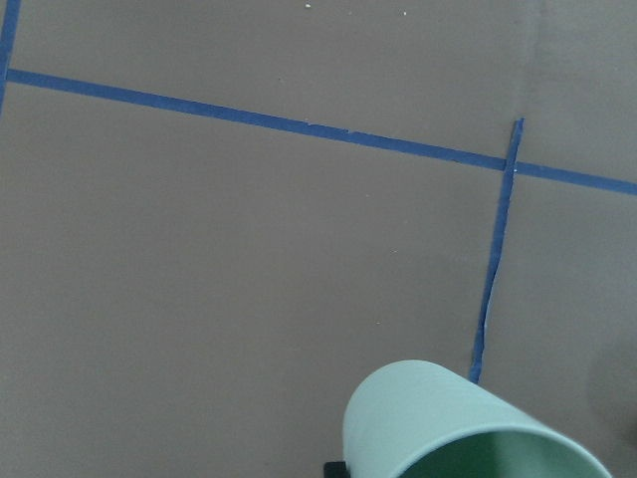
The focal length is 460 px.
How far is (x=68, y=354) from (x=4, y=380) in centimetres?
5.1

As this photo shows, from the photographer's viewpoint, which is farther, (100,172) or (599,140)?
(599,140)

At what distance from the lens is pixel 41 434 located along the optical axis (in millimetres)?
349

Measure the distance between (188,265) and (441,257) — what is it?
0.199m

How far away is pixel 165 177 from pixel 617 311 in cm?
38.2

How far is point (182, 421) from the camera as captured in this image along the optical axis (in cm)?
35.7

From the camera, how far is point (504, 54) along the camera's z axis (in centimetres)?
37.5

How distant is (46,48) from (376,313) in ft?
1.062

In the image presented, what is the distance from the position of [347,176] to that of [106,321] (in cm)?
21.6

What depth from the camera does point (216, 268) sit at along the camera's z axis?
0.359 meters

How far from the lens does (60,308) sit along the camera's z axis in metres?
0.350

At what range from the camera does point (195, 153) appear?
357 mm

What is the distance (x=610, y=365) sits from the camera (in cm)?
38.3

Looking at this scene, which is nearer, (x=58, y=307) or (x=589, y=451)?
(x=58, y=307)

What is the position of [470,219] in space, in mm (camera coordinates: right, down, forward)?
(122, -18, 374)

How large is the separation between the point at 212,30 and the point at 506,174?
259 mm

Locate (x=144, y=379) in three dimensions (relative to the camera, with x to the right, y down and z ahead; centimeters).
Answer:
(-13.4, 10.6, 35.5)

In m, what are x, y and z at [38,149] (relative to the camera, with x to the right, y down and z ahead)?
(-0.211, -0.069, 0.348)

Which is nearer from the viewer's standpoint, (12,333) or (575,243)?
(12,333)

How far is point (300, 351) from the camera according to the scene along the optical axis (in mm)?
363

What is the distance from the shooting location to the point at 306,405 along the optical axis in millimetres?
364
